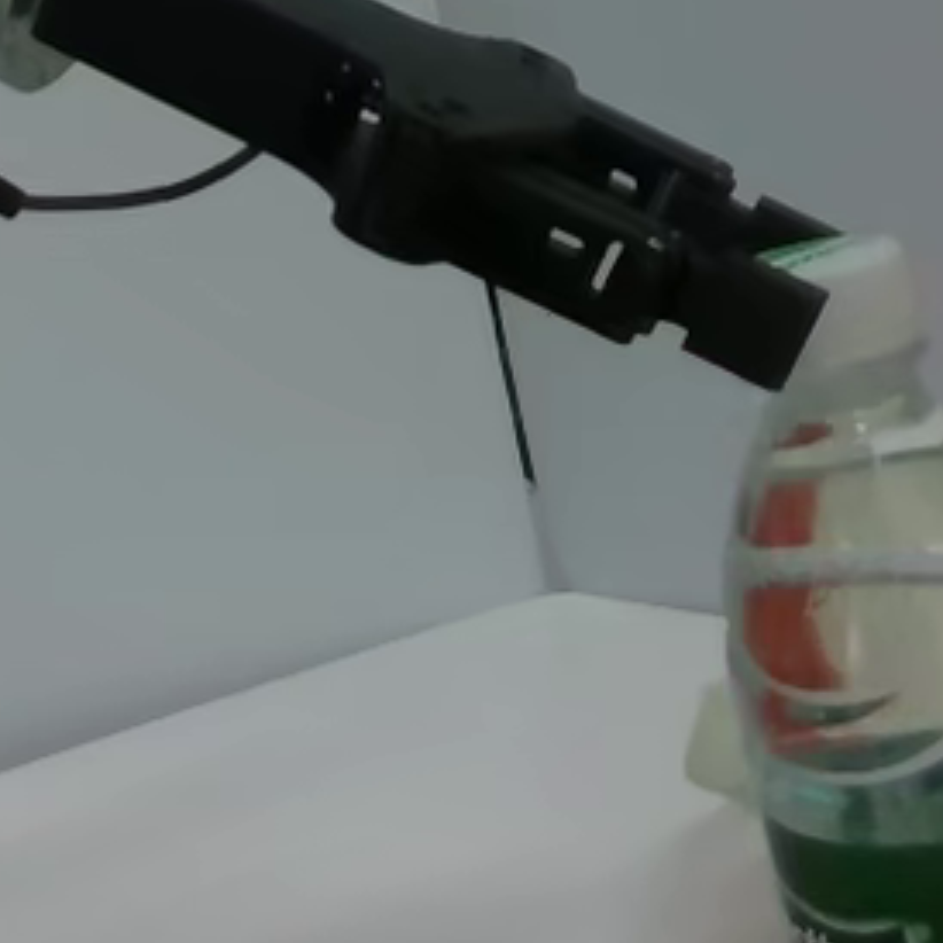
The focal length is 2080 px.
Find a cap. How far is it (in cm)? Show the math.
Location: (875, 321)
Edge pixels: (835, 240), (863, 361)
Span in the image = √((863 − 835)² + (361 − 240)²) = 124 px
Actual span ≈ 2.2 cm
Distance from the camera = focal length × actual span ÷ span in the image = 2080 × 2.2 ÷ 124 = 36.9 cm
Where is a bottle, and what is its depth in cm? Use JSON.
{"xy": [899, 624], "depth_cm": 36.0}
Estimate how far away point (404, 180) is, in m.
0.371
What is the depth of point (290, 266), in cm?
91.1
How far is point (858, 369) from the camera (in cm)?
37.0
